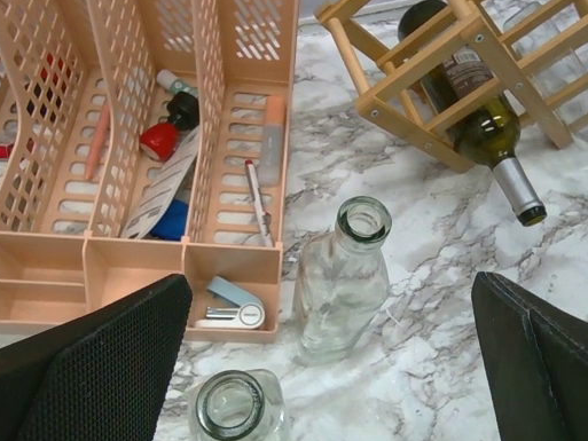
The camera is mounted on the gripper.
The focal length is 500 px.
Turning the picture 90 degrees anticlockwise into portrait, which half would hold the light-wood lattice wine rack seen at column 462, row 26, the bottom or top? Top.
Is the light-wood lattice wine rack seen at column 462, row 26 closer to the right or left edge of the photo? Right.
